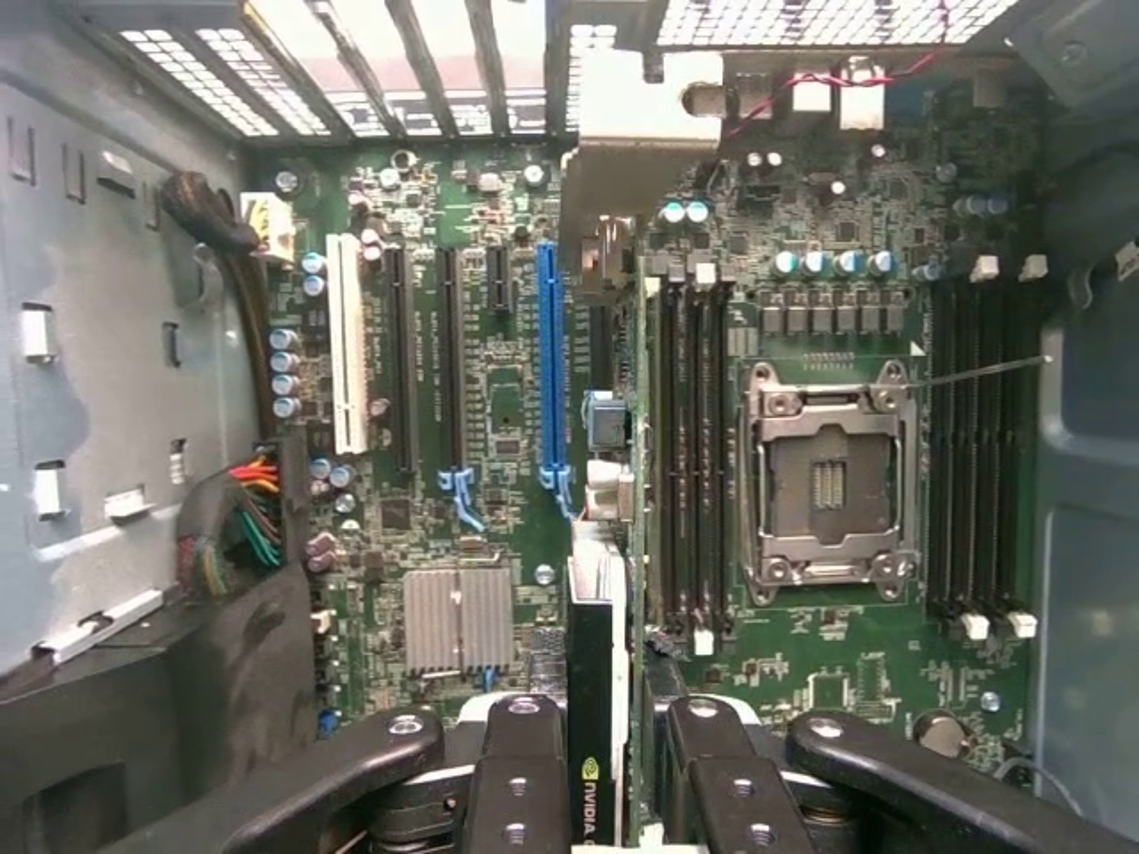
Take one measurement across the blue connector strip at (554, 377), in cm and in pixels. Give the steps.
True span ≈ 10.4 cm
Edges: (552, 242), (556, 500)
Apparent span = √((556 - 552)² + (500 - 242)²) = 258 px
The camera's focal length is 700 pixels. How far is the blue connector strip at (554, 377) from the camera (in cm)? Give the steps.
Distance from the camera = focal length × true span / apparent span = 700 × 10.4 / 258 = 28.2 cm
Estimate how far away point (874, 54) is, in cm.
25.2
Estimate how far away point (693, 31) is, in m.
0.24
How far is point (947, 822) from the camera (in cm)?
8.1
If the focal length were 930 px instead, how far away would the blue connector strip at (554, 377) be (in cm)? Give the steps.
Distance from the camera = focal length × true span / apparent span = 930 × 10.4 / 258 = 37.5 cm
